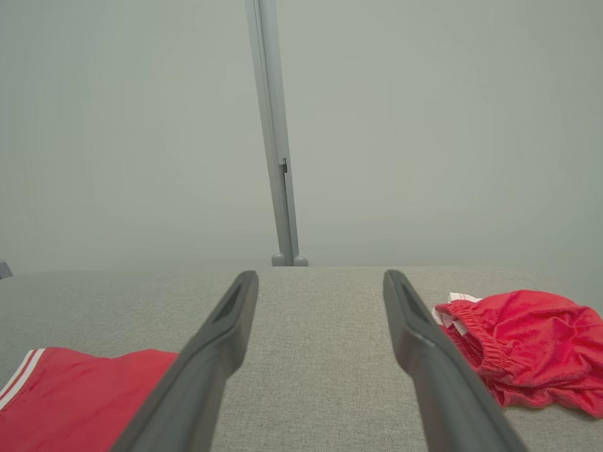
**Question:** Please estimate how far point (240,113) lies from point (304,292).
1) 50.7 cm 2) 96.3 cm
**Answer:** 1)

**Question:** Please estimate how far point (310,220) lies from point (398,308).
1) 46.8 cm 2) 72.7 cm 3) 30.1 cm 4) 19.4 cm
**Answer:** 2)

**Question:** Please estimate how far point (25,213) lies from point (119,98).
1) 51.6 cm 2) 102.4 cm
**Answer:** 1)

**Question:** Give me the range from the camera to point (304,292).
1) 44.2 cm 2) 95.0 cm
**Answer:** 1)

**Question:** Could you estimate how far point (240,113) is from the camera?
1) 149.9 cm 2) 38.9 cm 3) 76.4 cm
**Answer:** 3)

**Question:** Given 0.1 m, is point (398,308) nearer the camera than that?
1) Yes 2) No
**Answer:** 1)

